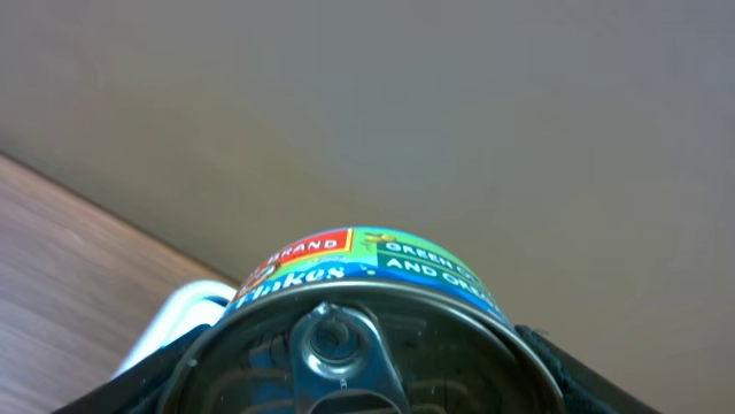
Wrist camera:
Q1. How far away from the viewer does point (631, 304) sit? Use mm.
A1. From where the picture was taken, point (631, 304) is about 274 millimeters away.

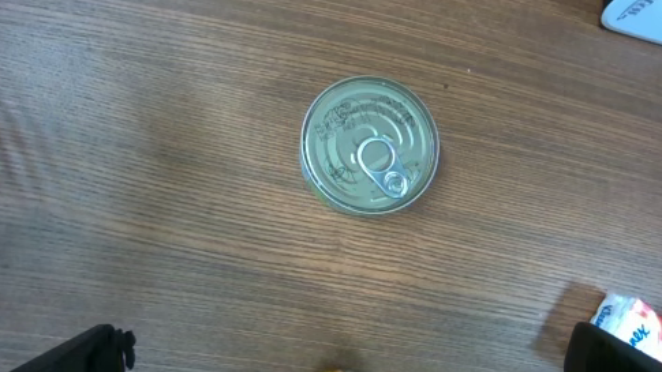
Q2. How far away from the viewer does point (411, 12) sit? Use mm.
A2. From where the picture was taken, point (411, 12) is about 285 millimeters away.

